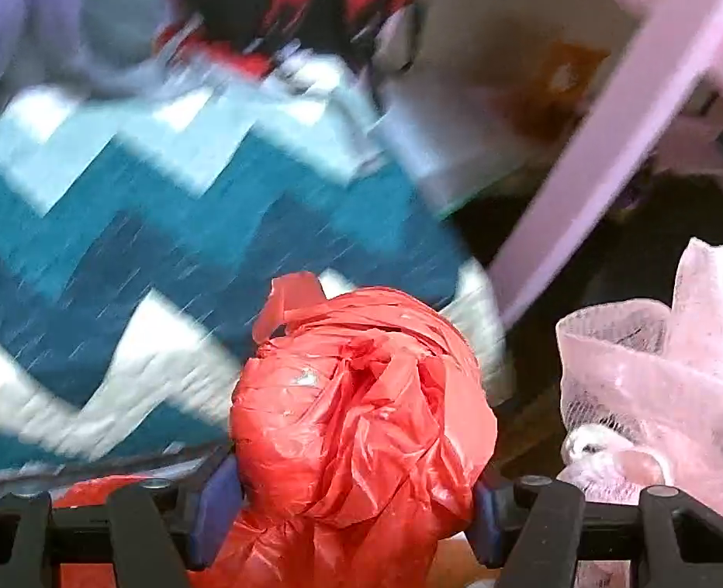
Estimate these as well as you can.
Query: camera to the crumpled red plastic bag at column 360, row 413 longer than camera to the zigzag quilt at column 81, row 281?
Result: No
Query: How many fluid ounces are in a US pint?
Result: There are 16 US fluid ounces in a US pint.
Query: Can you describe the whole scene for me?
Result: A crumpled red plastic bundle sits between the fingers of a gripper at the bottom of the view. Behind it is a fabric with zigzags in teal, navy and white, and some sheer pink mesh is on the right. The background is cluttered and blurry, with a pale pink bar slanting across it.
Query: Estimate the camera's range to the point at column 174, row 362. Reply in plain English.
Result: From the viewpoint of this photo, the point at column 174, row 362 is 16.6 in away.
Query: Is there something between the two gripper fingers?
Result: Yes, there is something between the two fingers.
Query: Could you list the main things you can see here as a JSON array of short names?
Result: ["crumpled red plastic bag", "zigzag-patterned fabric", "pink mesh material", "pink slanted bar", "gripper fingers"]
